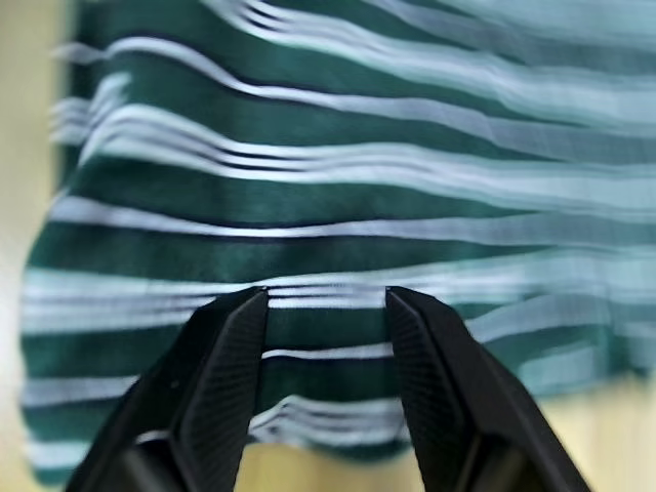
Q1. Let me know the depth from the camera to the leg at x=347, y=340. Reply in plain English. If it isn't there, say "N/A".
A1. N/A

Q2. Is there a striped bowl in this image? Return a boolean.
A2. false

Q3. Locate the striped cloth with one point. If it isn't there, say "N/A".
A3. x=338, y=174

